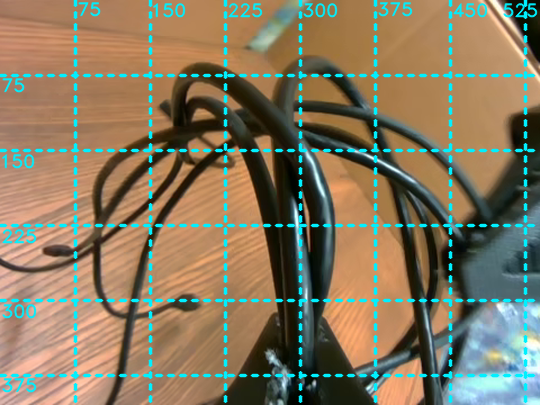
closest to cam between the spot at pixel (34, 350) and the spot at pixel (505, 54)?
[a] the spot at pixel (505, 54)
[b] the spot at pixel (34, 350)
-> b
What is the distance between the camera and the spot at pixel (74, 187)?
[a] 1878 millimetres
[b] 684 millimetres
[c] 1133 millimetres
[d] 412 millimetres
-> d
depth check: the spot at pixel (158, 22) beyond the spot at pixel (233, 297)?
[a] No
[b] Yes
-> b
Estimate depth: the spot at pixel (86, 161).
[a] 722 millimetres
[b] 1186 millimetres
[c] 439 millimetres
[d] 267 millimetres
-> c
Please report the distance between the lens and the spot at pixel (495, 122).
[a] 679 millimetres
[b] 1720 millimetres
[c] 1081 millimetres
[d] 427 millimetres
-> a
